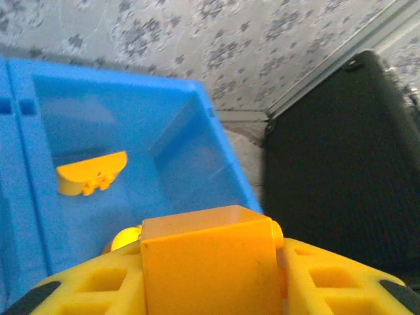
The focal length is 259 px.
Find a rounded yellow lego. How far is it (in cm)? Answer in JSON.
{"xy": [90, 174], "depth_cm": 22.7}
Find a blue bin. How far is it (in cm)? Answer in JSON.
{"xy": [40, 216], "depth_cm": 12.3}
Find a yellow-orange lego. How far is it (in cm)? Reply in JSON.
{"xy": [208, 253], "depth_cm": 7.0}
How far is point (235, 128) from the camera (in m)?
0.447
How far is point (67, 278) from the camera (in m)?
0.065
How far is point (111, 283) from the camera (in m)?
0.062
